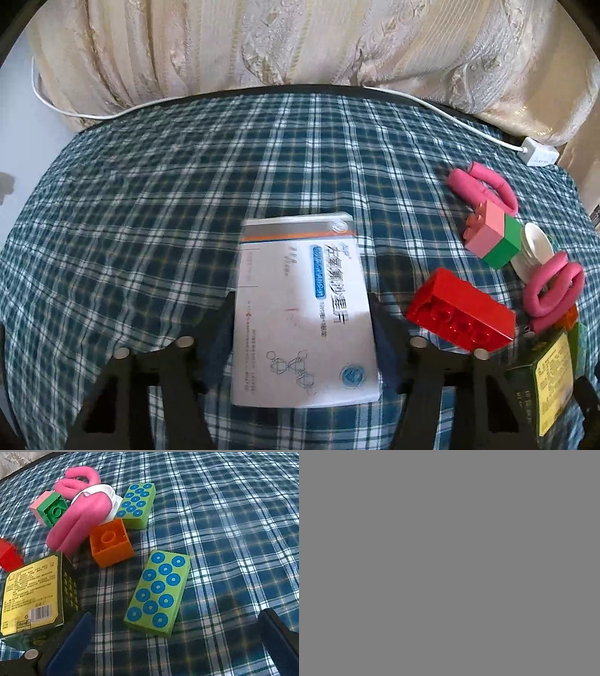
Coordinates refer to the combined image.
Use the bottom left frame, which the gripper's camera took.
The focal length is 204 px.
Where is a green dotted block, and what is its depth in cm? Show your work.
Location: (157, 595)
Opposite edges: (137, 583), (181, 598)
Size in pixels = √((181 − 137)² + (598 − 583)²) = 46 px
Physical size ≈ 3.2 cm
Distance from the camera = focal length × physical size ÷ size in pixels = 204 × 3.2 ÷ 46 = 14.2 cm
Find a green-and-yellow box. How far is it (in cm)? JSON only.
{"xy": [39, 600], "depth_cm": 11.5}
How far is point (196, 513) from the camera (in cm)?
19.7
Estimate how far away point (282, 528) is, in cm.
17.6
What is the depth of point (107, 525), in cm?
16.7
